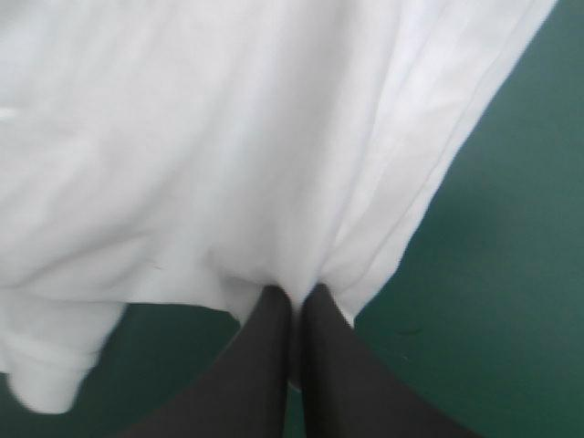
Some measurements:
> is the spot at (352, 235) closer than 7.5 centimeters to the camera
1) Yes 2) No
2) No
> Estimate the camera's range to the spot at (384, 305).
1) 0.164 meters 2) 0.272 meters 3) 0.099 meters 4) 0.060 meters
1) 0.164 meters
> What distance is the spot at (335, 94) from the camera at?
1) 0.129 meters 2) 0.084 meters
1) 0.129 meters
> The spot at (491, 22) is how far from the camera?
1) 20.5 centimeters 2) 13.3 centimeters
2) 13.3 centimeters
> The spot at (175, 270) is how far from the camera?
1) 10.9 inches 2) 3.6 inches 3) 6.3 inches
3) 6.3 inches
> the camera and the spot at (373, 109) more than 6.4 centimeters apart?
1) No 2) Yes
2) Yes
